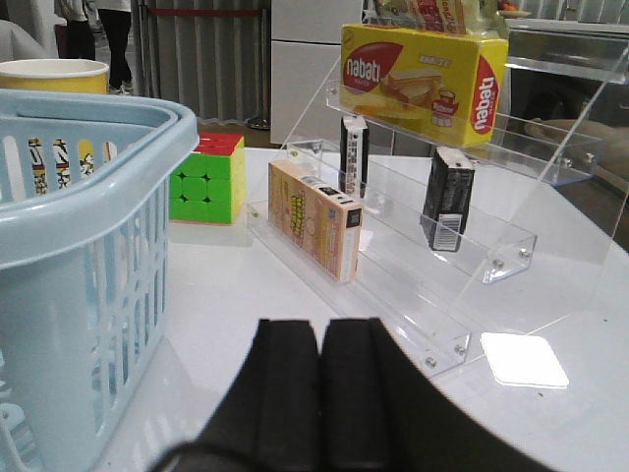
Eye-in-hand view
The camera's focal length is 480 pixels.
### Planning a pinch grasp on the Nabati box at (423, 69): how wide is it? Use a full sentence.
Edge to edge, the Nabati box at (423, 69) spans 9.0 cm.

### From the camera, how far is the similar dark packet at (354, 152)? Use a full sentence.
The picture puts the similar dark packet at (354, 152) at a depth of 48.9 cm.

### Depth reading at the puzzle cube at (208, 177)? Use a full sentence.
The depth at the puzzle cube at (208, 177) is 57.8 cm.

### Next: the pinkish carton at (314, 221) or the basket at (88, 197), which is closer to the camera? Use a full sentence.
Measured from the camera, the closer of the pinkish carton at (314, 221) and the basket at (88, 197) is the basket.

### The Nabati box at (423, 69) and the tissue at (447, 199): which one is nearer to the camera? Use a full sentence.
Weighing the Nabati box at (423, 69) against the tissue at (447, 199) for camera distance, the nearer is the tissue.

